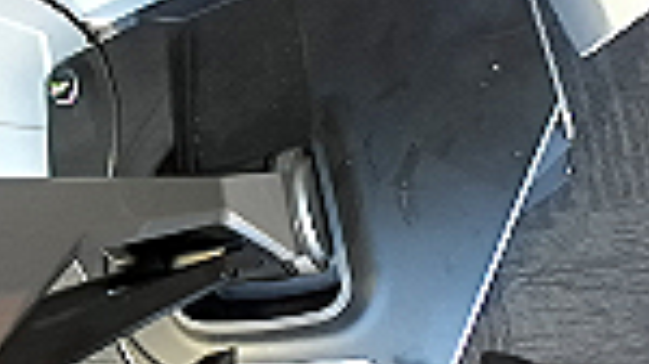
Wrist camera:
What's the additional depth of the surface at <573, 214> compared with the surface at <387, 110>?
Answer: Roughly 8.1 in.
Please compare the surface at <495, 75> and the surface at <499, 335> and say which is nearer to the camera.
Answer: Pretty sure it's the surface at <495, 75>.
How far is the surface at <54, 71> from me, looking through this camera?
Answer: The depth is 20.8 in.
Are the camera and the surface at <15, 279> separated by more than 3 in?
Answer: yes
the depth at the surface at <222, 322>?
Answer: It's 16.2 in away.
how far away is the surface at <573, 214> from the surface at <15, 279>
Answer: Around 27.4 in.
